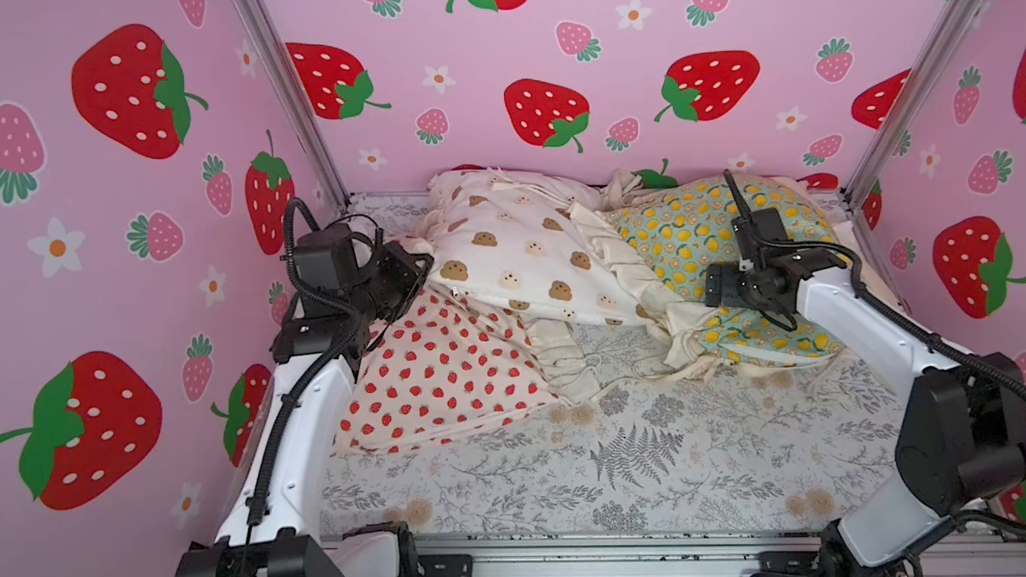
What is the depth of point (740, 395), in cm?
94.1
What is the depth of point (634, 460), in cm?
86.8
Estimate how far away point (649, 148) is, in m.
1.202
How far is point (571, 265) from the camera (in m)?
0.905
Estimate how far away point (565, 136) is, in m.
1.179
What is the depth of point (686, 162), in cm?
123.4
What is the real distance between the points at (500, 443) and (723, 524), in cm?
36.5
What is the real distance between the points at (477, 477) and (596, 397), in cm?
23.3
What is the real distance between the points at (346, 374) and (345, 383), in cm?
0.8
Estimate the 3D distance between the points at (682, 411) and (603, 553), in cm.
25.7
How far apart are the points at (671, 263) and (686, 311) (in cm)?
8.4
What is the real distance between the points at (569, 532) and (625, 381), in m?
0.259
